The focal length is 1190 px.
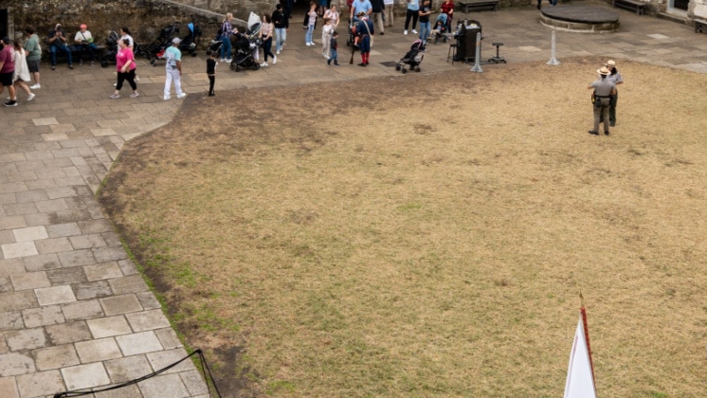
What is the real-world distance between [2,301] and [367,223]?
537cm

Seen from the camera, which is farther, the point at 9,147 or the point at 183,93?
the point at 183,93

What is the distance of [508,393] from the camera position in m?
12.6

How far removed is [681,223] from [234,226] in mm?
6606

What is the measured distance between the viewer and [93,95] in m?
24.2

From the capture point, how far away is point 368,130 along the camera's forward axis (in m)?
22.4

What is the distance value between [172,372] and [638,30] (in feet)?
73.7

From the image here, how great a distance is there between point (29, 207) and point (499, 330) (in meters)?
7.64

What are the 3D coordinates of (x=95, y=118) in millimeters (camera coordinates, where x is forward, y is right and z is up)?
(22578, -4868, 1512)

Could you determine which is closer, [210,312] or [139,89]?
[210,312]

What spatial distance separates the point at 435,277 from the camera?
1561 centimetres

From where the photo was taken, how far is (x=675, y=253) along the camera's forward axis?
54.2 feet

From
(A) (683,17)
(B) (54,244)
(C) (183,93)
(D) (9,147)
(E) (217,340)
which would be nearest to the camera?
(E) (217,340)

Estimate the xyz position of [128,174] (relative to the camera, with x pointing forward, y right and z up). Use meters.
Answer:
(19.45, -3.65, 0.39)

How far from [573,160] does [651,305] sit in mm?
6121

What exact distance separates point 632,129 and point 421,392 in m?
11.4

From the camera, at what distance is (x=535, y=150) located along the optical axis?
21187mm

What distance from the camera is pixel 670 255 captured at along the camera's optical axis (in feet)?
54.0

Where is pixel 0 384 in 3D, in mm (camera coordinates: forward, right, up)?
(12661, -3713, -1948)

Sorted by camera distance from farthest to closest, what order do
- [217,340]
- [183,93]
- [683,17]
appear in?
[683,17] > [183,93] > [217,340]

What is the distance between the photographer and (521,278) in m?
15.6

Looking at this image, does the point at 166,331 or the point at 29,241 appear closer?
the point at 166,331

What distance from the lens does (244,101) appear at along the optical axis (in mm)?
24198
